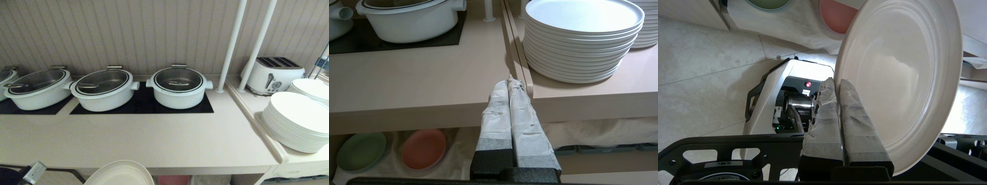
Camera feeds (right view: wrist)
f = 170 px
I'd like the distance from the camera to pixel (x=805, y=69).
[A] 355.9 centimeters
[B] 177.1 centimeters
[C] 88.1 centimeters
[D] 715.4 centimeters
C
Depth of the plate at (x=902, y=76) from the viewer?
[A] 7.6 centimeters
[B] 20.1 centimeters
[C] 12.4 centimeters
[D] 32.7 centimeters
B
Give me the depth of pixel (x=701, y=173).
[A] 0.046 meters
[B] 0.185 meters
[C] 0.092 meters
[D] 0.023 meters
B
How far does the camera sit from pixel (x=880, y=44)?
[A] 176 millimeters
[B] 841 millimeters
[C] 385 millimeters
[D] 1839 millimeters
A
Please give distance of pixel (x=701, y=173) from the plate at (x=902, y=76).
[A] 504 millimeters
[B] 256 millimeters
B
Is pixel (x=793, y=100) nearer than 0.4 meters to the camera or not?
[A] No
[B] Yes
A
